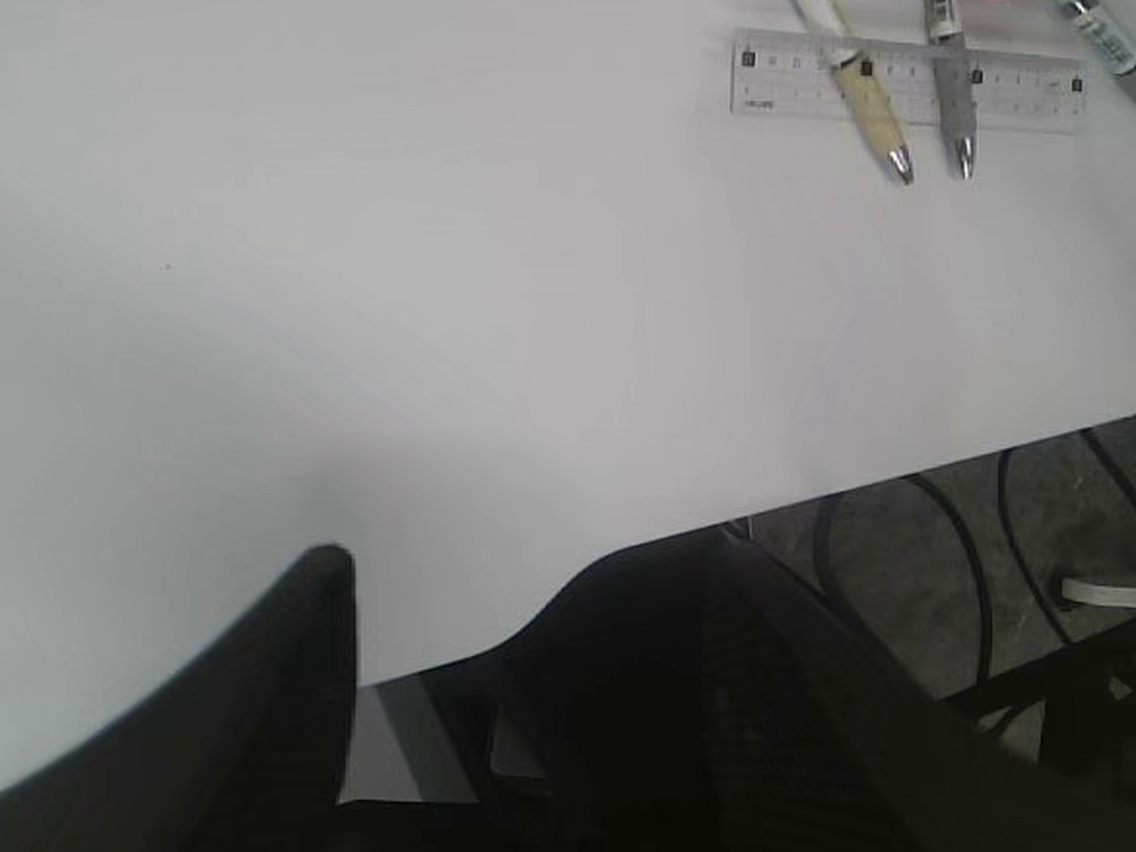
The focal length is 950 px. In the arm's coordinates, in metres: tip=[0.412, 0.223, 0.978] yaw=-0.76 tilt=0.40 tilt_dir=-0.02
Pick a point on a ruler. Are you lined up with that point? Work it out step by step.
Ruler: pixel (1001, 90)
Where the gripper would land: (338, 391)
Gap right in the picture ≈ 0.267 m
Gap up in the picture ≈ 0.116 m
Picture right, in the arm's axes = (cos(yaw), sin(yaw)) = (cos(-0.76), sin(-0.76)) = (0.725, -0.689)
Picture up, in the arm's axes = (-sin(yaw), cos(yaw)) = (0.689, 0.725)
Move = gap right · picture right + gap up · picture up = 0.267 · (0.725, -0.689) + 0.116 · (0.689, 0.725) = (0.273, -0.100) m
New position = tip + move = (0.412, 0.223) + (0.273, -0.100) = (0.685, 0.123) m
Length of the move = √(0.273² + (-0.100)²) = 0.291 m
Lined up (within 0.02 m)? 0.291 ≥ 0.02, so no
